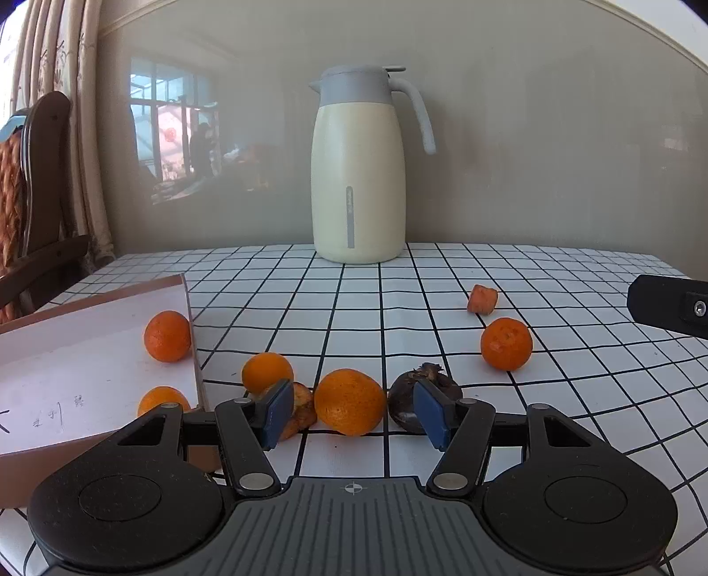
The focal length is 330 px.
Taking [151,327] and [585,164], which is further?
[585,164]

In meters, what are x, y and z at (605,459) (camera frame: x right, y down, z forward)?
(0.060, 0.037, 0.056)

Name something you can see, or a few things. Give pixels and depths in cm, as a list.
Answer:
- counter (575, 399): 18.7 cm
- box (89, 355): 23.9 cm

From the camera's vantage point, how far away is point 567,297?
12.93 inches

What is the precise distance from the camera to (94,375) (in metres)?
0.213

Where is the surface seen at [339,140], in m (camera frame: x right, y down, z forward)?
(-0.018, -0.205, 0.374)

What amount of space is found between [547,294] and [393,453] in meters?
0.284

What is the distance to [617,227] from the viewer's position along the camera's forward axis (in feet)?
1.652

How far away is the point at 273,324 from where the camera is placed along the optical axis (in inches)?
11.79

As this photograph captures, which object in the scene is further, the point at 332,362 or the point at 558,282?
the point at 558,282

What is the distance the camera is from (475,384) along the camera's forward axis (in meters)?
0.214

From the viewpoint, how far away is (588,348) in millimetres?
238

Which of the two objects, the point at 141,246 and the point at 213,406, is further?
the point at 141,246

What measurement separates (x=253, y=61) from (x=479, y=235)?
0.502 meters

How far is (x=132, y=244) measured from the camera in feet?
1.928

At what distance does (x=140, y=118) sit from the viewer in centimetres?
47.6

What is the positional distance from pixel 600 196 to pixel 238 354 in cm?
66.5

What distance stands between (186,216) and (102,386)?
442 mm
